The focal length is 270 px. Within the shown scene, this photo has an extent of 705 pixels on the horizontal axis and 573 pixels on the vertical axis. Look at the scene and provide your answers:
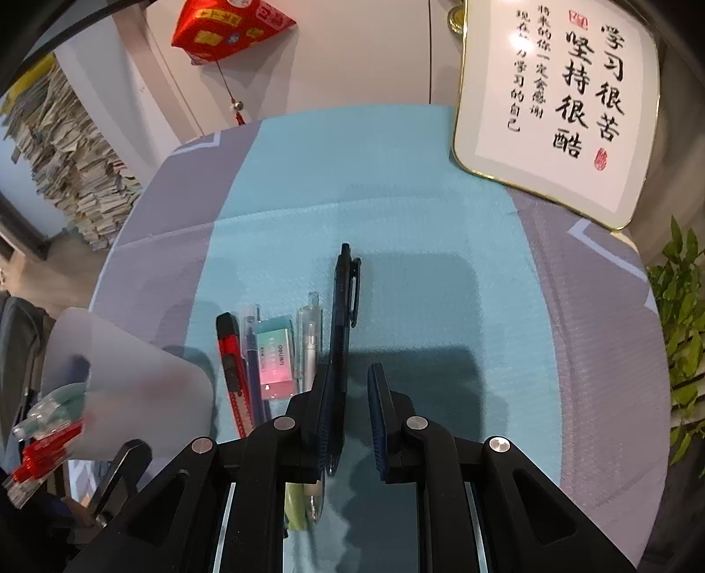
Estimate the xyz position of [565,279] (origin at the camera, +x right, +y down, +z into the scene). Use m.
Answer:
(0.154, -0.016, 0.150)

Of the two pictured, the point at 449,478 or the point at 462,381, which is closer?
the point at 449,478

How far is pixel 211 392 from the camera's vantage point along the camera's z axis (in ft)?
0.493

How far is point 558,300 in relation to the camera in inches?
5.70

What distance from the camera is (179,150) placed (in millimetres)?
300

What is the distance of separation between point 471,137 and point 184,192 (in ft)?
0.950

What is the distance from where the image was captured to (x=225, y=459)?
0.215 feet

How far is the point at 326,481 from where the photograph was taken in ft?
0.403

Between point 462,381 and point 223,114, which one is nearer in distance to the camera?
point 462,381

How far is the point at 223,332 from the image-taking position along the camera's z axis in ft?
0.526

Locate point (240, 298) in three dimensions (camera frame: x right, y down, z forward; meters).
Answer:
(-0.075, -0.002, 0.175)

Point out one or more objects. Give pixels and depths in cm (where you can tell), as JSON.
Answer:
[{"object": "framed calligraphy board", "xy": [560, 101]}, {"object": "green plant", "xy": [683, 344]}, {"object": "eraser", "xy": [276, 359], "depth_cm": 14.6}, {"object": "black pen", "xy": [344, 317], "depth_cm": 15.3}, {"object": "cup", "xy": [132, 384], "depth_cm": 8.9}, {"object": "red utility knife", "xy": [231, 366], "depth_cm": 15.0}]

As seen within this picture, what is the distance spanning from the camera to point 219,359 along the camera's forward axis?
15.9cm

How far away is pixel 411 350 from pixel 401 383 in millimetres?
20

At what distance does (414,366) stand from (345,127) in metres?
0.248

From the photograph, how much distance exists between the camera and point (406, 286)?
164mm

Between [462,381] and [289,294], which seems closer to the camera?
[462,381]

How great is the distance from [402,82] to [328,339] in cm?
49.4
